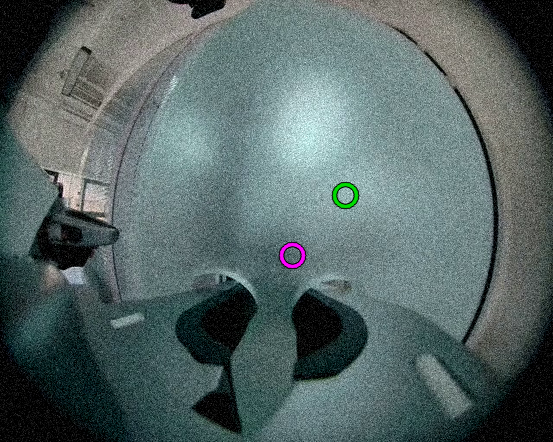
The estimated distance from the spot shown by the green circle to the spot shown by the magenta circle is 6 centimeters.
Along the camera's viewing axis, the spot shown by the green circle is 10 centimeters out.
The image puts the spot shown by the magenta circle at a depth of 10 centimeters.
